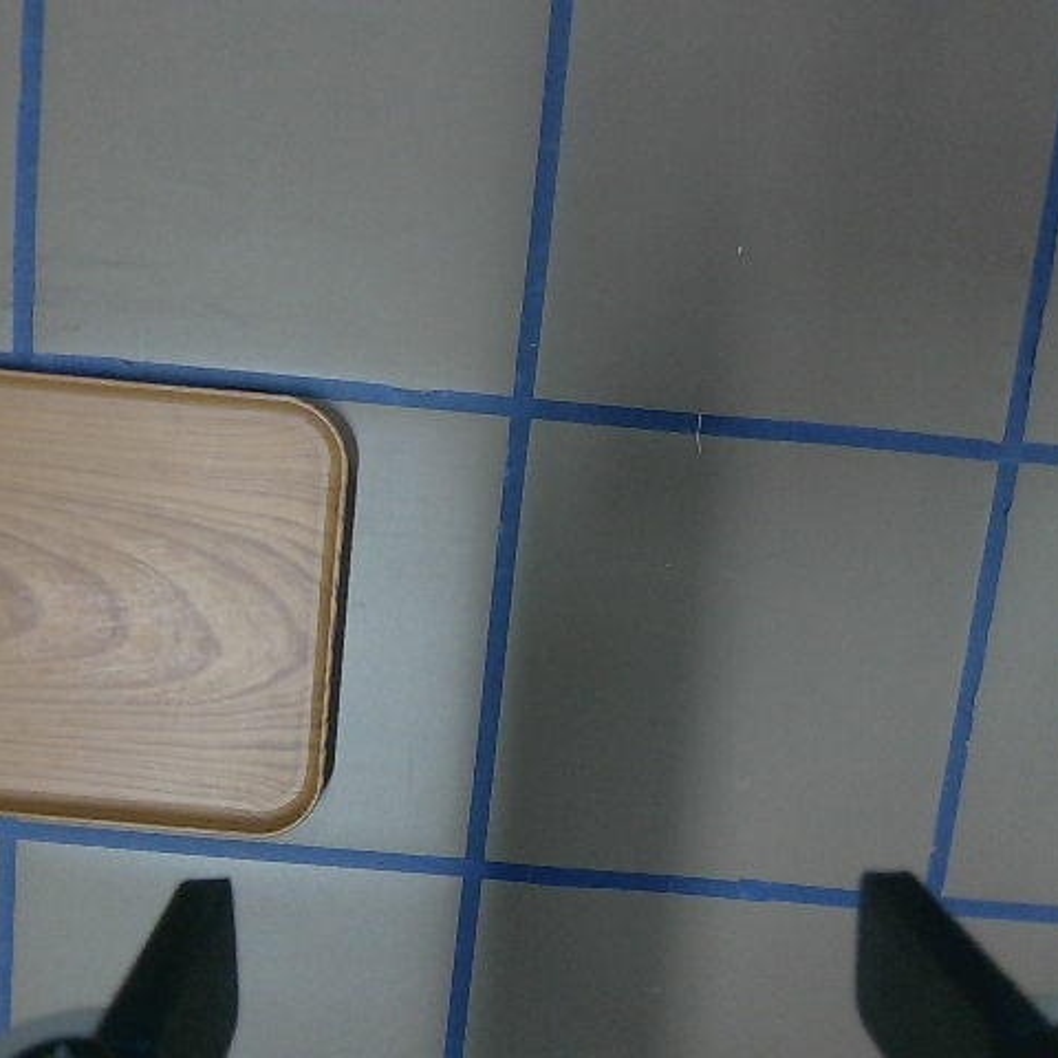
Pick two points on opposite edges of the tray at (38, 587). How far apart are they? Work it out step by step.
True size: about 22.4 cm
Opposite edges: (19, 815), (55, 377)
Apparent size = sqrt((55 - 19)^2 + (815 - 377)^2) = 439 px
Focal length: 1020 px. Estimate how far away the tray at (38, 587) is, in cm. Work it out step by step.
Distance from the camera = focal length * true size / apparent size = 1020 * 22.4 / 439 = 52.0 cm
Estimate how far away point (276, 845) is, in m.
0.528
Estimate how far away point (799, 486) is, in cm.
50.3
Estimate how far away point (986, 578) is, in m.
0.510
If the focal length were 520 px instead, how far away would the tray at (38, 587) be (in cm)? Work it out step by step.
Distance from the camera = focal length * true size / apparent size = 520 * 22.4 / 439 = 26.5 cm
